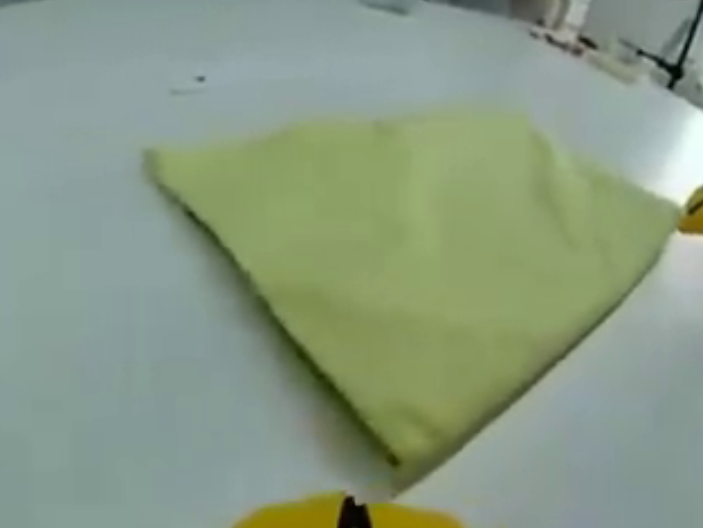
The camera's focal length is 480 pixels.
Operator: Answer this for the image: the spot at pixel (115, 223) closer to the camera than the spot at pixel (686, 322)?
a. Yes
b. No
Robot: a
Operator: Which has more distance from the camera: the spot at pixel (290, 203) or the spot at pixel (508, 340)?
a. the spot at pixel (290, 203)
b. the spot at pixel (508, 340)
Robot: a
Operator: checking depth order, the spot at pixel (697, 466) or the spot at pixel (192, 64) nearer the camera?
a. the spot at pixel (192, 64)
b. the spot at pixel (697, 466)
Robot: b
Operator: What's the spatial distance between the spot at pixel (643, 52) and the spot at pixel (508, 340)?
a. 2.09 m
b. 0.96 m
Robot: a
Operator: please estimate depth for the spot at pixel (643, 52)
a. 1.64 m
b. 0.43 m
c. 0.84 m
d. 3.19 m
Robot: a
